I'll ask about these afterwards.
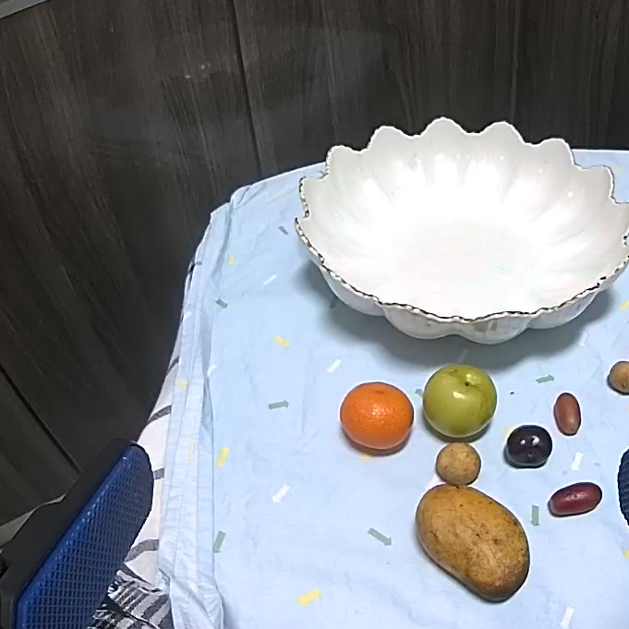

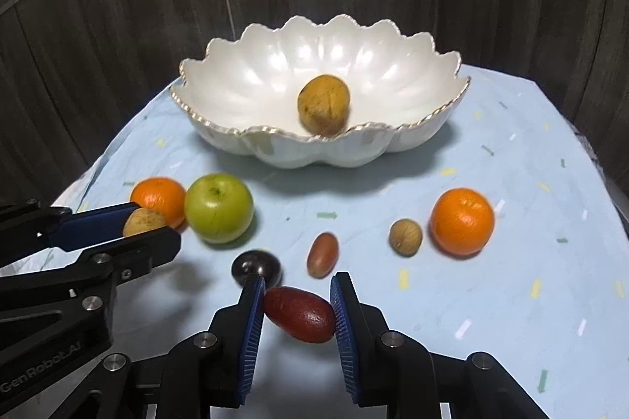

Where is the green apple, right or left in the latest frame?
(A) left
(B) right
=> (A) left
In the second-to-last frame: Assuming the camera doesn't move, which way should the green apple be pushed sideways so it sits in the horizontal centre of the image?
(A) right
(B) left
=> (B) left
